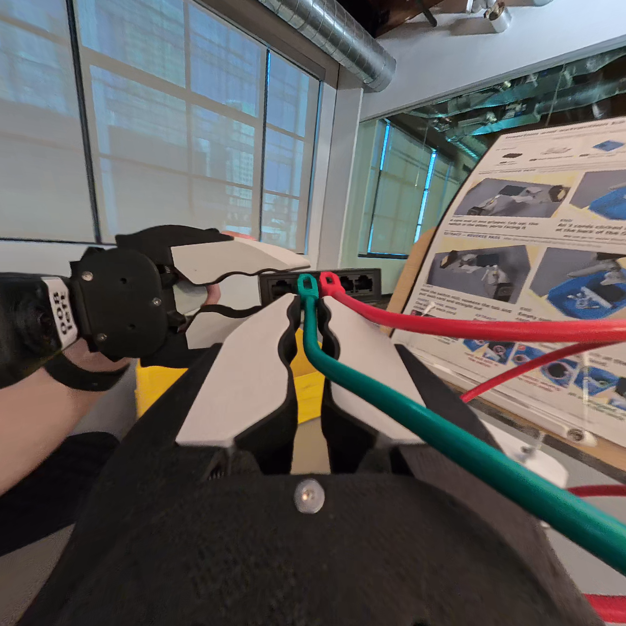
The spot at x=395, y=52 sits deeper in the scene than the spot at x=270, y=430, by 2.7 m.
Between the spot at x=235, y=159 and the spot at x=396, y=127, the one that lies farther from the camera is the spot at x=396, y=127.
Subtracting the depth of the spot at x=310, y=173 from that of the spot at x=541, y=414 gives -3.1 m.
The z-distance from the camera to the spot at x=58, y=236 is 2.1 m.
